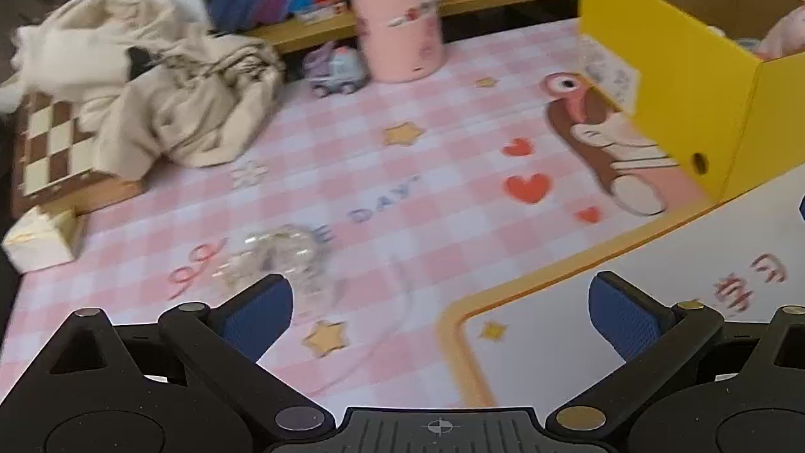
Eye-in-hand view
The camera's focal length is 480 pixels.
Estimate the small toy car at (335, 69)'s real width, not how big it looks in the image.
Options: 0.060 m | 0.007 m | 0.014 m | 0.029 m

0.060 m

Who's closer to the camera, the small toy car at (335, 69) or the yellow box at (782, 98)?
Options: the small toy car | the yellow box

the yellow box

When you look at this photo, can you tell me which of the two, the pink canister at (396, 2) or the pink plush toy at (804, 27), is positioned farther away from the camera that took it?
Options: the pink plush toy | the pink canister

the pink canister

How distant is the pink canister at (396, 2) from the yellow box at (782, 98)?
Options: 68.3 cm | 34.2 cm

34.2 cm

